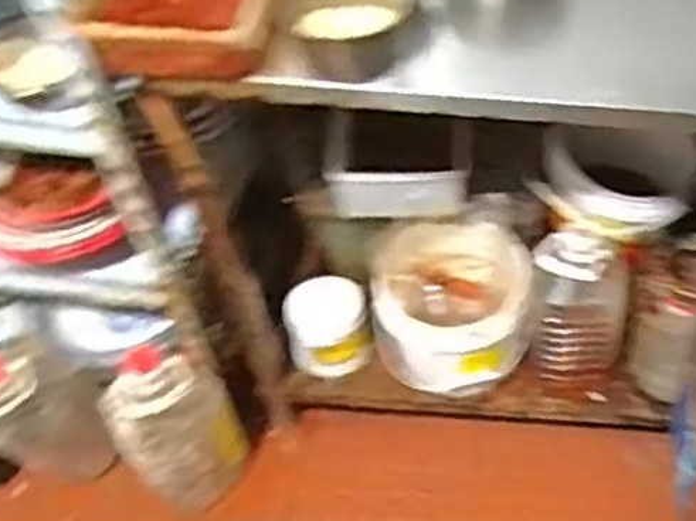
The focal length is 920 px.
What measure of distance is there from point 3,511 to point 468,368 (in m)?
0.861

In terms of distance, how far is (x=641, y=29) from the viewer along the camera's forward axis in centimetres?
140.5

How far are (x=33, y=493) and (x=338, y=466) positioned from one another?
536 mm

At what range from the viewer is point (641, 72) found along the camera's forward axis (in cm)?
141.8

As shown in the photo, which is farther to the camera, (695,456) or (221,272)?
(221,272)

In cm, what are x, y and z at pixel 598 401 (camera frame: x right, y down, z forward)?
(43.4, 24.6, 153.5)

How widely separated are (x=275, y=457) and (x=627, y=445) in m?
0.627

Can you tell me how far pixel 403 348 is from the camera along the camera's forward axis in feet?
5.105

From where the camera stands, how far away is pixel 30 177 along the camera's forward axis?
1.491 metres

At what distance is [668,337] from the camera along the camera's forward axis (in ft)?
4.499

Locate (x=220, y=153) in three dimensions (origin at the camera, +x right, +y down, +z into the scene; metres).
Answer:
(-0.183, -0.164, 1.535)

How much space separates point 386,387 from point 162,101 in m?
0.669

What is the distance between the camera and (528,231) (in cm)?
159.7

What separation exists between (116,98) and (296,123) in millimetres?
537

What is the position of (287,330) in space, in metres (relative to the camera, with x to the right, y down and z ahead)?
(-0.091, 0.120, 1.618)

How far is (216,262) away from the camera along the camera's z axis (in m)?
1.374

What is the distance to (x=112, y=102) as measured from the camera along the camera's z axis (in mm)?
1199

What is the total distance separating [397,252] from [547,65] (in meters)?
0.379

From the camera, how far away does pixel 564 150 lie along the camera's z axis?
149.6 centimetres
